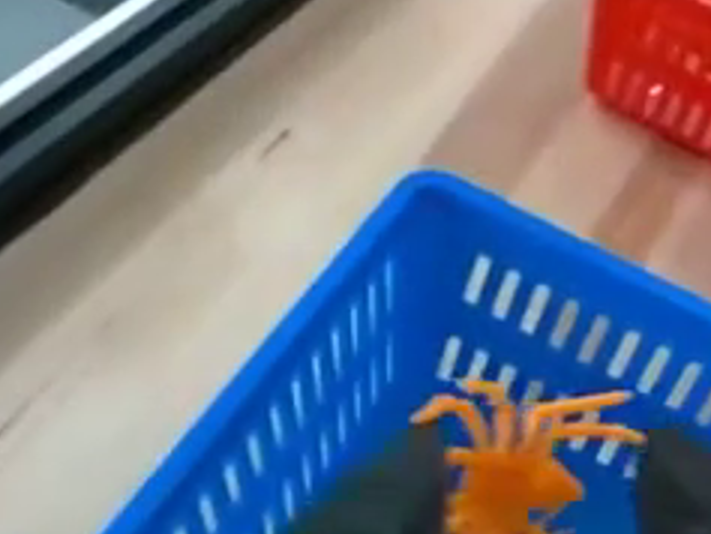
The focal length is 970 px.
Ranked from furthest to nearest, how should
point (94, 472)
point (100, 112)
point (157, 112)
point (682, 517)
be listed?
point (157, 112) > point (100, 112) > point (94, 472) > point (682, 517)

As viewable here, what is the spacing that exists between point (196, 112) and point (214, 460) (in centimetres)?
15.3

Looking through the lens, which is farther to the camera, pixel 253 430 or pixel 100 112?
pixel 100 112

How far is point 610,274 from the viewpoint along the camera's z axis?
0.631 feet

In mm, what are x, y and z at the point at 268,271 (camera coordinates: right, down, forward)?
(-22, 1, 257)

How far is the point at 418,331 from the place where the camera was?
219 mm

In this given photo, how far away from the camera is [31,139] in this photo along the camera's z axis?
0.842 ft

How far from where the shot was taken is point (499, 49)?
33.0cm

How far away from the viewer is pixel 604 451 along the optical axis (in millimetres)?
215

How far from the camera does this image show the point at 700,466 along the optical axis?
8.8cm

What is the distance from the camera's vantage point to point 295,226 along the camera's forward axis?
0.880ft

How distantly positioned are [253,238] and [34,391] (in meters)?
0.068

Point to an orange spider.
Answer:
(526, 478)

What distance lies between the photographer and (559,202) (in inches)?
11.23

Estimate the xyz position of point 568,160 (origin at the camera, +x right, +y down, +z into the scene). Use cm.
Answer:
(6.6, -3.3, 29.8)

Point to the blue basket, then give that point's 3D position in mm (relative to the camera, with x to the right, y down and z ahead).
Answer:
[283,448], at (-13, 34, 185)

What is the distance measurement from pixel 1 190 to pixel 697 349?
0.554ft

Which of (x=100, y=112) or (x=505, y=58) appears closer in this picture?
(x=100, y=112)

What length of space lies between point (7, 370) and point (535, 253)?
0.406 feet
